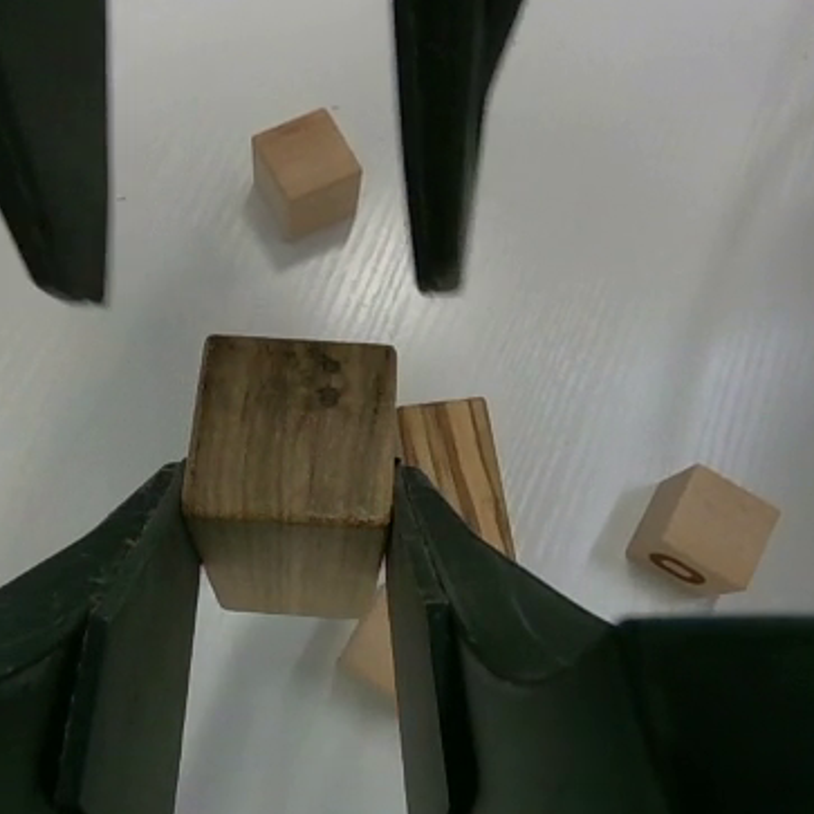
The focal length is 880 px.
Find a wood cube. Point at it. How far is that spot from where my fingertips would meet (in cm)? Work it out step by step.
Where the fingertips would meet: pixel (291, 489), depth: about 14.9 cm
Wood cube: pixel (705, 530), depth: about 27.1 cm
Ahead = object depth - fingertip depth = 27.1 - 14.9 = 12.2 cm
Right of the fingertips: about 12.3 cm
Down from the fingertips: about 2.8 cm
Distance = sqrt(ahead^2 + right^2 + down^2) = sqrt(12.2^2 + 12.3^2 + 2.8^2) = 17.5 cm
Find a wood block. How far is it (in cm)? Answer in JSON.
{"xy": [445, 436], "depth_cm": 27.6}
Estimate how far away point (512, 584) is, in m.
0.092
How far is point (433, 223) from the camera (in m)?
0.108
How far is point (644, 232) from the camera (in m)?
0.336
